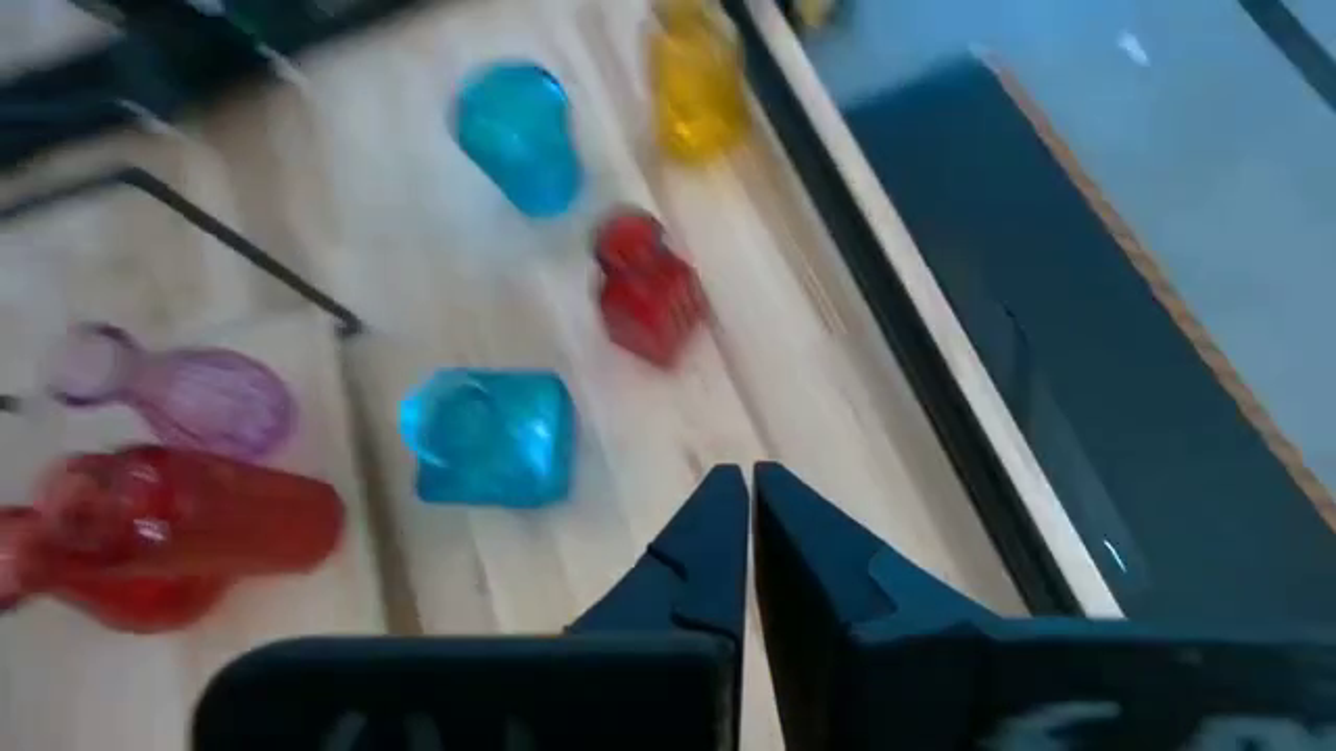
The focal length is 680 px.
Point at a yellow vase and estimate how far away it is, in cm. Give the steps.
Location: (698, 84)
Edges: (652, 83), (741, 73)
Span in the image = √((741 − 652)² + (83 − 73)²) = 90 px
Real span ≈ 5.4 cm
Depth = focal length × real span ÷ span in the image = 680 × 5.4 ÷ 90 = 40.8 cm
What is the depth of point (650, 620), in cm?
5.9
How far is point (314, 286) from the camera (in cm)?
46.1
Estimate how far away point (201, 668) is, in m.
0.354
